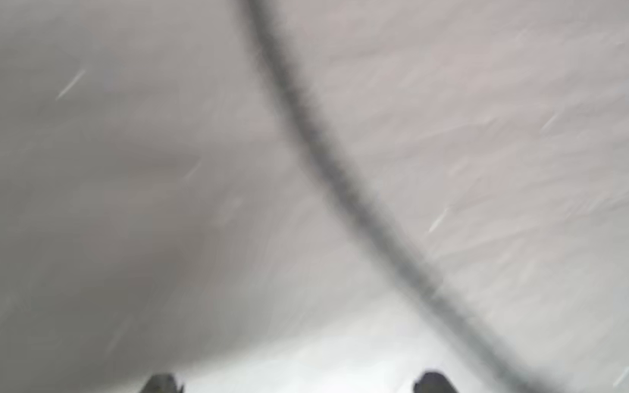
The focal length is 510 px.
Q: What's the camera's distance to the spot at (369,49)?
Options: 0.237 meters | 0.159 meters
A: 0.159 meters
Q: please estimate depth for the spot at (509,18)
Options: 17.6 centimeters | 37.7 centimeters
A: 17.6 centimeters
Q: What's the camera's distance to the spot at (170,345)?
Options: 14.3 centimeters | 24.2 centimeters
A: 14.3 centimeters
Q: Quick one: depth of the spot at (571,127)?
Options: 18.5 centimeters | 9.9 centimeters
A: 18.5 centimeters
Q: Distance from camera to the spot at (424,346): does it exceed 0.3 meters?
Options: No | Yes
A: No
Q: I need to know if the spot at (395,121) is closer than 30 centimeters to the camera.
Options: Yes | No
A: Yes
